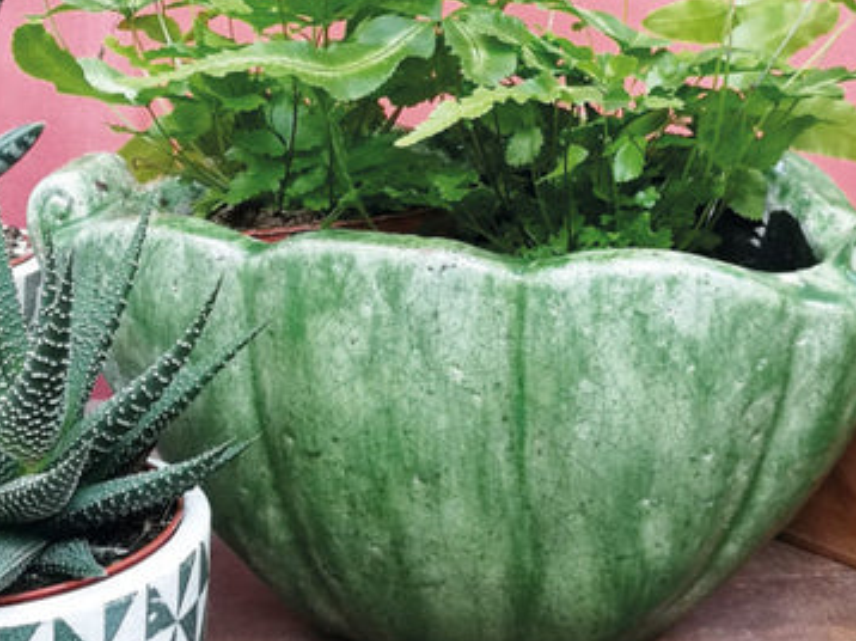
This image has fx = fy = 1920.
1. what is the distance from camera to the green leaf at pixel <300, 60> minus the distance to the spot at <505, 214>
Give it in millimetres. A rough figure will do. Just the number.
-103
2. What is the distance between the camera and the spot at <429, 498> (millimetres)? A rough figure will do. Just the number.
669
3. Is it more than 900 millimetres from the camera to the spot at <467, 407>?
No.
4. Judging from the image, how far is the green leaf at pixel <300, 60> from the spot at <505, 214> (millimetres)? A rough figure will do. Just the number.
134
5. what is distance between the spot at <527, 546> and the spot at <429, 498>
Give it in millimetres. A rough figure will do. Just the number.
39
